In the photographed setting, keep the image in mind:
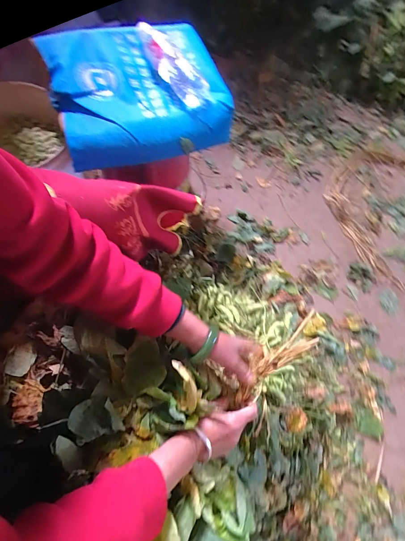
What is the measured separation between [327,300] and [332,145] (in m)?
0.631

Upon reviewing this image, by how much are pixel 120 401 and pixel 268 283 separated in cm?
56.6

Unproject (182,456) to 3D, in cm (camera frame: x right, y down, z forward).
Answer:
(-2.7, 24.8, 38.5)

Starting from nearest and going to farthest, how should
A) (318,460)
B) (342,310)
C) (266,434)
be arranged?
(266,434) < (318,460) < (342,310)

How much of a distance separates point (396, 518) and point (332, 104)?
53.97 inches

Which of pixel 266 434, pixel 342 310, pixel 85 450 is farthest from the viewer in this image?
pixel 342 310

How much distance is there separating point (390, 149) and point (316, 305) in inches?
28.86

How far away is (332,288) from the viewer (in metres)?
0.907

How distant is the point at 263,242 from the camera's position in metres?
0.938

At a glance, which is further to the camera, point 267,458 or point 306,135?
point 306,135

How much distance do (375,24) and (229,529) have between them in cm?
152.8

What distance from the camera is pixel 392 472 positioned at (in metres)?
0.735

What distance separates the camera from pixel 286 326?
28.01 inches

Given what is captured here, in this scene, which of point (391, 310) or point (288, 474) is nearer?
point (288, 474)

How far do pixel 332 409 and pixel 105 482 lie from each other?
654mm

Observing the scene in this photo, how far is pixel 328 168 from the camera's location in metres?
1.076

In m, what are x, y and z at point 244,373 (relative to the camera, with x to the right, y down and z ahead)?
(0.066, 0.161, 0.447)

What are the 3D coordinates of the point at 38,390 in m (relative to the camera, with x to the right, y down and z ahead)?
(-0.258, 0.188, 0.451)

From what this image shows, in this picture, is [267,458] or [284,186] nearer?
[267,458]

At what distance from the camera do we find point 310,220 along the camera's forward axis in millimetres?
1000

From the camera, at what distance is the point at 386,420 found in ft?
2.542

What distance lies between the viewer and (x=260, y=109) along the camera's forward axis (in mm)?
1138

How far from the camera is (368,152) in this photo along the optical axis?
111.5 centimetres
